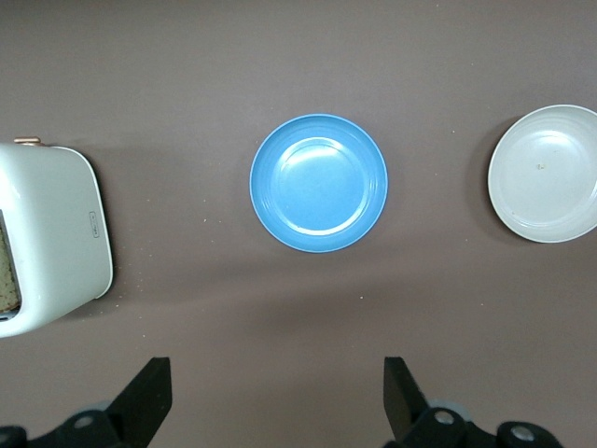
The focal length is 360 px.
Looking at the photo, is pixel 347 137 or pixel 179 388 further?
pixel 179 388

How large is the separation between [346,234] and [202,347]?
29.4 centimetres

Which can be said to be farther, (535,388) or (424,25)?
(535,388)

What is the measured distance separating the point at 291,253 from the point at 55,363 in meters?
0.43

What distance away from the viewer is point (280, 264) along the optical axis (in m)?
0.56

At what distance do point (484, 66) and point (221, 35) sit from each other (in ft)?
1.26

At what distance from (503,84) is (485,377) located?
45.9cm

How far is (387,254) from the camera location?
1.836 ft

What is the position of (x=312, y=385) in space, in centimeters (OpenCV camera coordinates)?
(1.7, 25.7, 59.0)

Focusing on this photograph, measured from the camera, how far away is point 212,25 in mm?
514

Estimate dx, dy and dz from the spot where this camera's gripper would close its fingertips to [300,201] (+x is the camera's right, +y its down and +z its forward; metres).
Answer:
(0.009, -0.103, 0.377)

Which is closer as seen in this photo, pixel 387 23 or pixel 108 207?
pixel 387 23

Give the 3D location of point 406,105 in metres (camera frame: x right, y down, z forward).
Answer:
(0.153, -0.179, 0.528)

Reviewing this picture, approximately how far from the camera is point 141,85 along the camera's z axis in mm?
526

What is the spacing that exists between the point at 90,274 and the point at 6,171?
0.548 feet

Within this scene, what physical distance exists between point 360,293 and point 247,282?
7.01 inches

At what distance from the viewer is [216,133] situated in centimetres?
53.5

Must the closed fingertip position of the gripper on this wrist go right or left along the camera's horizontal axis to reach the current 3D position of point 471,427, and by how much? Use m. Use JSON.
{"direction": "right", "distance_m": 0.061}

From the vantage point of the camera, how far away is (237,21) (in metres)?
0.51

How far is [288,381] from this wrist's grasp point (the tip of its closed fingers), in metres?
0.46

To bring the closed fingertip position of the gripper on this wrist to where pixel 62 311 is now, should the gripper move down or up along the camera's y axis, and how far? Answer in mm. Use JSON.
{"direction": "down", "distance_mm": 41}

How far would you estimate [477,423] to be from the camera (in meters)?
0.60

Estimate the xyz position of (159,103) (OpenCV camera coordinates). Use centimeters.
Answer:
(-21.0, -18.4, 52.9)

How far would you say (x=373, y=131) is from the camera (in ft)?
1.75

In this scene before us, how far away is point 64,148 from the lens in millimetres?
516
